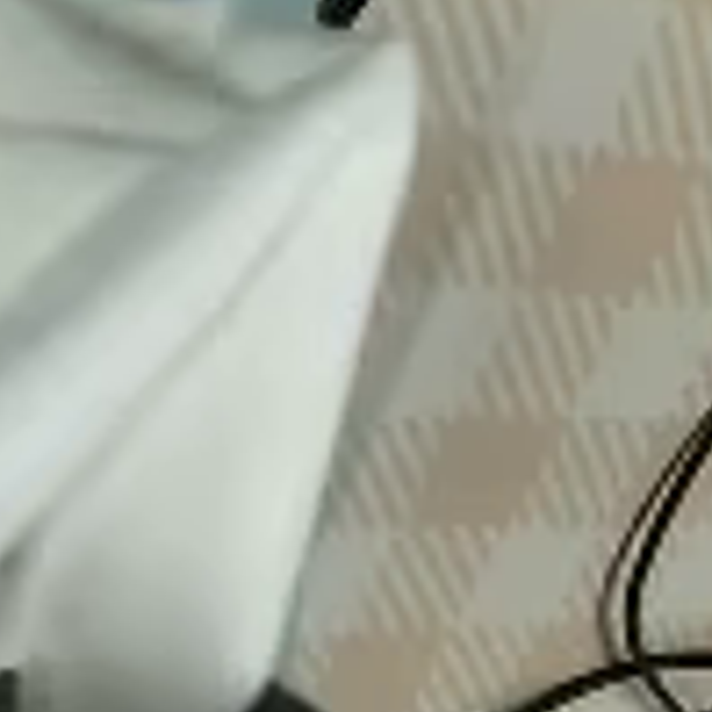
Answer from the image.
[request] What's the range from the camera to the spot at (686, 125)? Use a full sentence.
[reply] By my estimate, the spot at (686, 125) is 0.419 meters from the camera.
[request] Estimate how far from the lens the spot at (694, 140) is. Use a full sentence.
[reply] In this image, the depth of the spot at (694, 140) is roughly 0.423 meters.
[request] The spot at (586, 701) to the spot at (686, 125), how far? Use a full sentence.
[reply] The spot at (586, 701) and the spot at (686, 125) sit about 0.197 meters from each other.
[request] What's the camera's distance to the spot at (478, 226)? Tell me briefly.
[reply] The depth of the spot at (478, 226) is 0.397 meters.
